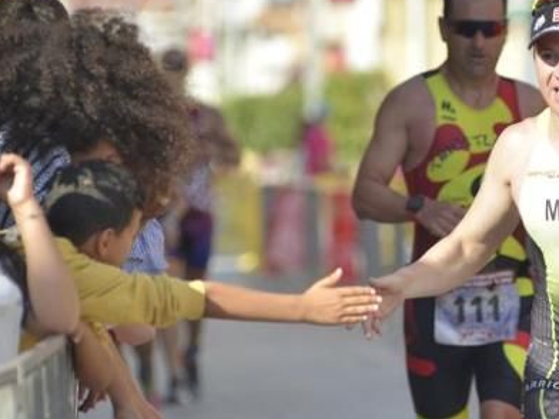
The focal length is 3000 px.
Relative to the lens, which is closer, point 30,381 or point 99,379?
point 30,381

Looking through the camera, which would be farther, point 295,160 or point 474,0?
point 295,160

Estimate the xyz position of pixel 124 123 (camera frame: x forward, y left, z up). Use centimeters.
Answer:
(786, 40, 22)

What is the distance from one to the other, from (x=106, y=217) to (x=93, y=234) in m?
0.05

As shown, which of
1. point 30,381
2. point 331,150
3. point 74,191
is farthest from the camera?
point 331,150

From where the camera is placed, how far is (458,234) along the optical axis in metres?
7.82

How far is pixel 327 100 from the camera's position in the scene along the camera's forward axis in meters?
65.3

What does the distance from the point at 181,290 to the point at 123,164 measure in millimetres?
768

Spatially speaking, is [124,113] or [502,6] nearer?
[124,113]

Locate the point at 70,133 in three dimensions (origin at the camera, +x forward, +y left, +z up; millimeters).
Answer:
(7846, 543, 198)

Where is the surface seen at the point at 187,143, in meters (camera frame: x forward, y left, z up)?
(7.98, 0.24, 0.18)

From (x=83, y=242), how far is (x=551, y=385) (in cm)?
123

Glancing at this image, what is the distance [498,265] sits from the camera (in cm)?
949

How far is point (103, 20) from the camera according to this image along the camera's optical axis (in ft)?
26.6

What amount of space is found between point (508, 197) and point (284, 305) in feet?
2.49

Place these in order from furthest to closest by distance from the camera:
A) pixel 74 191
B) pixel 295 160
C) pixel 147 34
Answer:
pixel 295 160 → pixel 147 34 → pixel 74 191

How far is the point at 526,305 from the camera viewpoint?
9.49 m

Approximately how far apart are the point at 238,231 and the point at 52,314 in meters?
33.0

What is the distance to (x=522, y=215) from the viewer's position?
7545 mm

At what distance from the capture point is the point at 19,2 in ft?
27.9

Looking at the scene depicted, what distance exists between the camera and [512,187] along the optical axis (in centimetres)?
763

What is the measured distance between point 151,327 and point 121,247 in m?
0.26

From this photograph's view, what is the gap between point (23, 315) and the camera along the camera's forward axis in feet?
22.5
